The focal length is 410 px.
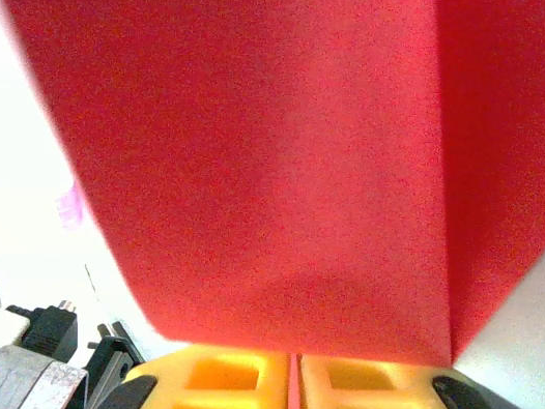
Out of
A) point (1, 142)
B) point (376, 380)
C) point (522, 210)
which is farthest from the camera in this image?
point (1, 142)

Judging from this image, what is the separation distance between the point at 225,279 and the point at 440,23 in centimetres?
4.8

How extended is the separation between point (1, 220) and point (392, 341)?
727 mm

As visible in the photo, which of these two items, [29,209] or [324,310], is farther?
[29,209]

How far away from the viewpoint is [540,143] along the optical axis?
0.156 feet

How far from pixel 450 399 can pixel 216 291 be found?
0.039m

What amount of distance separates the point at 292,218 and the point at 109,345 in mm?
156

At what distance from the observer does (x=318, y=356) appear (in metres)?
0.071

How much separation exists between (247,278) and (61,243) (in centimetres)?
72.9

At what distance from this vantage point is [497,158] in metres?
0.051

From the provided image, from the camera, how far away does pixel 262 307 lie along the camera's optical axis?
69mm

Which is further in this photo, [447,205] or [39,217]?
[39,217]

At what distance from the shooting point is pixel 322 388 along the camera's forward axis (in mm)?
62

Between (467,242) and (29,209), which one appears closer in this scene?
(467,242)

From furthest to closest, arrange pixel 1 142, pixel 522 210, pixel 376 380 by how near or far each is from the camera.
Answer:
pixel 1 142 → pixel 376 380 → pixel 522 210

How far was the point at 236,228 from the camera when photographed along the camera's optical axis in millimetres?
63

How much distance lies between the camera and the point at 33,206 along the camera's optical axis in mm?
667

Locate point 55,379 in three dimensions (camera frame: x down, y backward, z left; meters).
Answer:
(0.045, -0.108, 0.056)

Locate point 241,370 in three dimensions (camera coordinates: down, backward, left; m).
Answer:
(0.029, -0.074, 0.005)

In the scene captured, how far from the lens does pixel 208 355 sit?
73 millimetres

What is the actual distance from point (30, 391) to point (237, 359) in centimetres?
6.5

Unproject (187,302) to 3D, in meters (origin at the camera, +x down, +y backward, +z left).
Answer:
(0.017, -0.071, 0.015)

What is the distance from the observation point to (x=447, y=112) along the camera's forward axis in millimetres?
50
